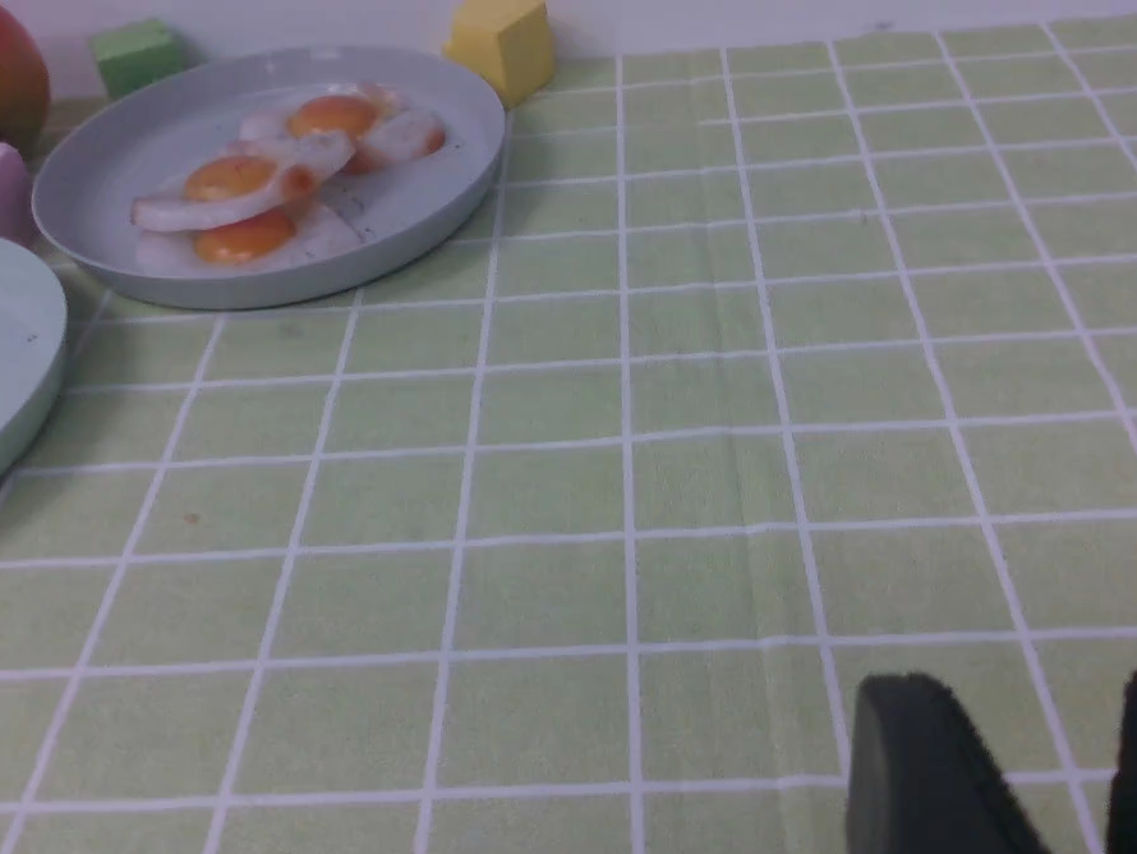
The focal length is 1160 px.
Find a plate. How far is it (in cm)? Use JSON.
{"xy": [167, 125], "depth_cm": 51.4}
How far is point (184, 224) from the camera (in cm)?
43.6
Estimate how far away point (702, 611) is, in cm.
29.9
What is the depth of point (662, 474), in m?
0.34
